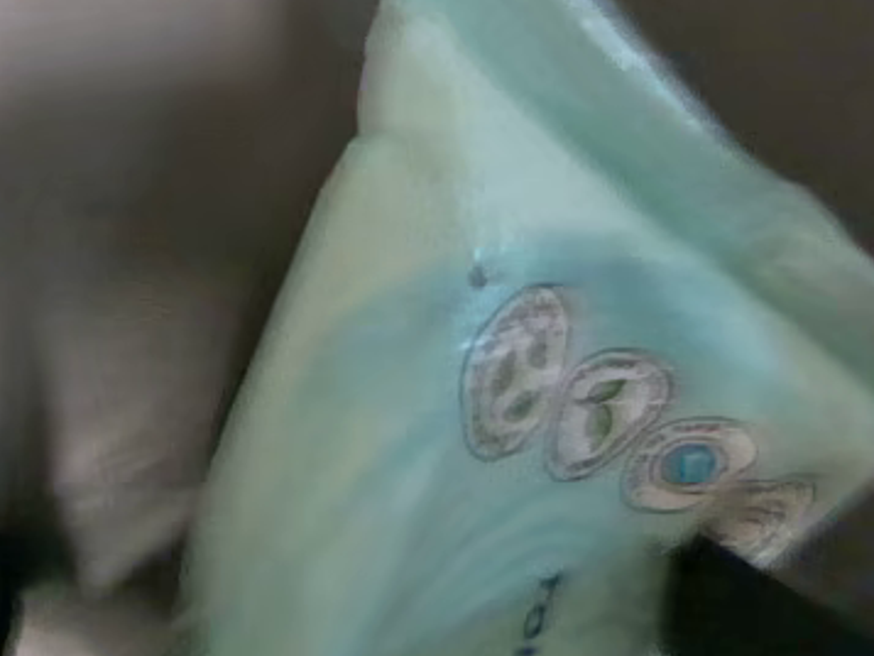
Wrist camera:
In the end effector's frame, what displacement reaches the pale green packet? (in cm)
right 2.7 centimetres, up 3.3 centimetres, back 0.4 centimetres
